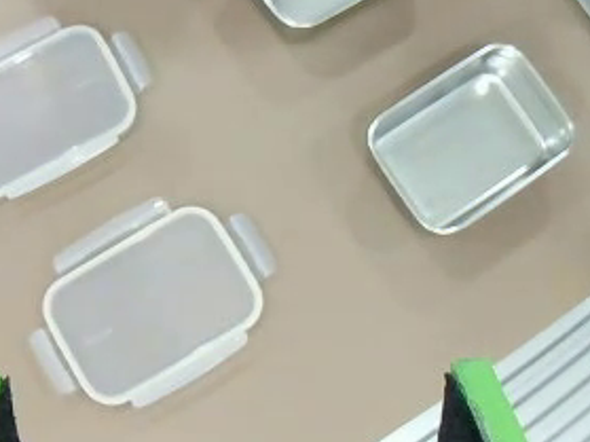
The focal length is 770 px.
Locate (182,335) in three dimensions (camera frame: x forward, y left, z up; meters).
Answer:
(0.698, 0.102, -0.106)

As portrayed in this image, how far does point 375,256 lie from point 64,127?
1.069ft

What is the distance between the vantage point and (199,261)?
0.711m

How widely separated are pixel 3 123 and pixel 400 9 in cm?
42.4

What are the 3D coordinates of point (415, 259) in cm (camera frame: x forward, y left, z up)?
(72.7, -11.5, -3.7)

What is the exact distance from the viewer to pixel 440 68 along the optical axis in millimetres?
766

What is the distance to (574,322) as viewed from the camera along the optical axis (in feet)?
2.839

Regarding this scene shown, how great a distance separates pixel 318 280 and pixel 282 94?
0.610ft

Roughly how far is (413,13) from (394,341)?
33.5 centimetres

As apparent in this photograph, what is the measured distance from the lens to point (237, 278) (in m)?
0.712

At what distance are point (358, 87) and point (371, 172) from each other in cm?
8.7

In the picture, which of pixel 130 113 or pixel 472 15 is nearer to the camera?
pixel 130 113

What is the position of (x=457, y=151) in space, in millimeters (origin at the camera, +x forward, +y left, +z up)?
(748, -162, 68)

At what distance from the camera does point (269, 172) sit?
28.84 inches

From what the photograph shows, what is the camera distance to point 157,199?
0.719 meters

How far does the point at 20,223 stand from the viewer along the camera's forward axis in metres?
0.705

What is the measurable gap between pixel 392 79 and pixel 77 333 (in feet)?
1.298

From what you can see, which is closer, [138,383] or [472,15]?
[138,383]

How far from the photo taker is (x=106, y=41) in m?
0.744

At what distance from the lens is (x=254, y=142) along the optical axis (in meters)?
0.737

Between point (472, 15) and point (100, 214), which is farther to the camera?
point (472, 15)
